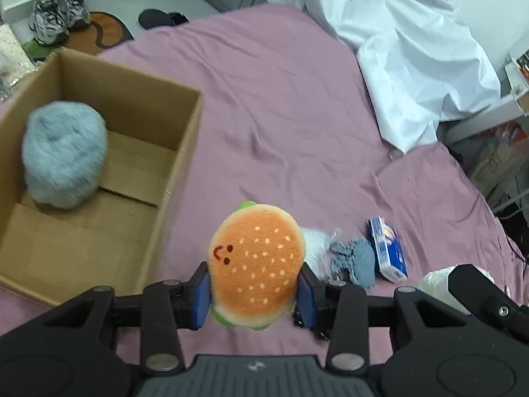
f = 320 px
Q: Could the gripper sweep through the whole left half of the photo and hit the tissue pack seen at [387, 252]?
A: No
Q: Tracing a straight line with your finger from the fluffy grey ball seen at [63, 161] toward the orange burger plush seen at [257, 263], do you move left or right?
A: Right
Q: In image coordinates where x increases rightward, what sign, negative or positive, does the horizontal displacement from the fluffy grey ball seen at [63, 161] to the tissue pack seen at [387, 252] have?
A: Positive
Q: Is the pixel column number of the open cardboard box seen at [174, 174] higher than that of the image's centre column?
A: No
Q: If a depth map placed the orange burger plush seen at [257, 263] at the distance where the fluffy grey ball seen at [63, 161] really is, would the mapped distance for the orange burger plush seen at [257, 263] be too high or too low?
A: Too high
